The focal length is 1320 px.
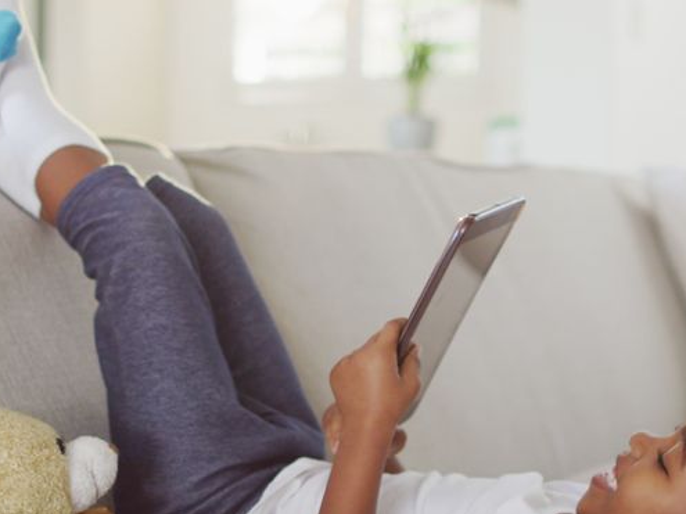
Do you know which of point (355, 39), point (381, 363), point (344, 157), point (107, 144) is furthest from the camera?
point (355, 39)

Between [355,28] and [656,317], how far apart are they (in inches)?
144

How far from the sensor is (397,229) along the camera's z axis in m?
1.80

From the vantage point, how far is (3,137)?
129cm

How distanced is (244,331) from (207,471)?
0.22 m

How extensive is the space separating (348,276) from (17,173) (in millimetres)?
502

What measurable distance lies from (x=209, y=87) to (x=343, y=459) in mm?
5201

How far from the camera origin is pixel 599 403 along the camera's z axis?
77.0 inches

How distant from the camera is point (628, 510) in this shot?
101cm

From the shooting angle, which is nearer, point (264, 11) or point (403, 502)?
point (403, 502)

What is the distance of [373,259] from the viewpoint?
5.59 feet

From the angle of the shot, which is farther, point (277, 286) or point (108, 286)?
point (277, 286)

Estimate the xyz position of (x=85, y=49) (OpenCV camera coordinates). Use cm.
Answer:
(-107, -86, 554)

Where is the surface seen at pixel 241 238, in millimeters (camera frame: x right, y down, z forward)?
(-118, -21, 1542)

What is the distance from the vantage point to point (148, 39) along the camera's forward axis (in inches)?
238

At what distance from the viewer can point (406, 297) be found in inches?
67.1

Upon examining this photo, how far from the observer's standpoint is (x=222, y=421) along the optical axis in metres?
1.15

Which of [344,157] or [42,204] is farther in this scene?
[344,157]

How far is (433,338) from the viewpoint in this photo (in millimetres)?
1164

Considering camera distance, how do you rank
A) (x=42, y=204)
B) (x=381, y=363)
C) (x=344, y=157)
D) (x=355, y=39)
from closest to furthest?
(x=381, y=363), (x=42, y=204), (x=344, y=157), (x=355, y=39)

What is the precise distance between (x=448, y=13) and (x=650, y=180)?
3.18 m

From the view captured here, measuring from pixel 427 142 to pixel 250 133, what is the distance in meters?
1.53

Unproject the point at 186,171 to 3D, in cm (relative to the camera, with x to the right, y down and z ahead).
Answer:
(-19, -10, 158)
